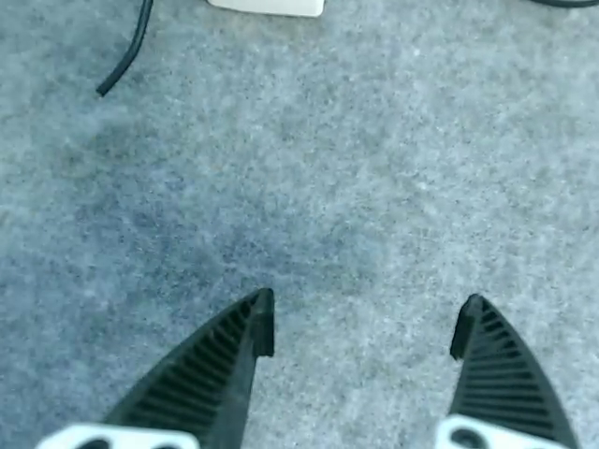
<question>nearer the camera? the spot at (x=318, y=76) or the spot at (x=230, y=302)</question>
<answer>spot at (x=230, y=302)</answer>
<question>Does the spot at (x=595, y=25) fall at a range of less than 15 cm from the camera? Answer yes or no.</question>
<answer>no</answer>
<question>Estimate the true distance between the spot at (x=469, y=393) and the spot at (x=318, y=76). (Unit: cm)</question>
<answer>15</answer>
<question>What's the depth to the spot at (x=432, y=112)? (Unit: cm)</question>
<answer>19</answer>
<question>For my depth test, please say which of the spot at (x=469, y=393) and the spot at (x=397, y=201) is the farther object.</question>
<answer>spot at (x=397, y=201)</answer>
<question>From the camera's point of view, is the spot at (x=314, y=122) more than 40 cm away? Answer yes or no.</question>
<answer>no</answer>
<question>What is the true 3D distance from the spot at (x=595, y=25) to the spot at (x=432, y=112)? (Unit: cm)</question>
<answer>10</answer>
